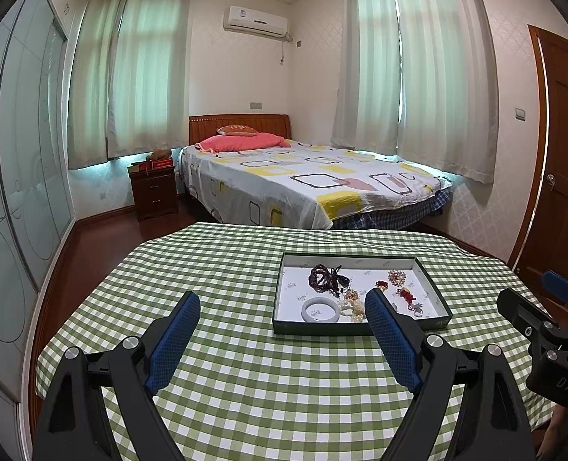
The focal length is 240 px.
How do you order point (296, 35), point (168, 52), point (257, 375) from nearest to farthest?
point (257, 375) < point (168, 52) < point (296, 35)

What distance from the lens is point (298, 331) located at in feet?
1.18

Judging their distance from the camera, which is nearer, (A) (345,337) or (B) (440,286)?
(A) (345,337)

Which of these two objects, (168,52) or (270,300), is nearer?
(270,300)

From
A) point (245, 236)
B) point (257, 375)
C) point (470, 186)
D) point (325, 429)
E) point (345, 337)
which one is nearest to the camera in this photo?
point (325, 429)

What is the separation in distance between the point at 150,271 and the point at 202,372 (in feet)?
1.06

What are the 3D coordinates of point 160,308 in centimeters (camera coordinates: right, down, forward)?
(-24.6, 15.5, 40.1)

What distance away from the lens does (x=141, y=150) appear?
202.1 cm

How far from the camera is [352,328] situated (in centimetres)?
34.8

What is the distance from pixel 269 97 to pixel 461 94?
2350 mm

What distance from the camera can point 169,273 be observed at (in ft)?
1.66

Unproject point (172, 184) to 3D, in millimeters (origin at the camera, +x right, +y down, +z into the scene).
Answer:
(-1093, -454, 2096)

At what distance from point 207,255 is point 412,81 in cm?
204.7

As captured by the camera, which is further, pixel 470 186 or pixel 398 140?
pixel 398 140

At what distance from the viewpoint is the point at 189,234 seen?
0.73 metres

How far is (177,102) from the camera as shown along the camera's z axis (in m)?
2.03

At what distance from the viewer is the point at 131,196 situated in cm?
216.7

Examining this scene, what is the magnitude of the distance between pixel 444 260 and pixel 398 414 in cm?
49.6

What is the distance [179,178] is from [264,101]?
1.49 metres

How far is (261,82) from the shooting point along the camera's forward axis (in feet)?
8.61

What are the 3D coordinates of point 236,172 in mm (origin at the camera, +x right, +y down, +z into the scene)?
(-266, -326, 1266)

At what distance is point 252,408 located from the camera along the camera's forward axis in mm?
242

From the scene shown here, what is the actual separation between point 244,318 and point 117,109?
2444 millimetres
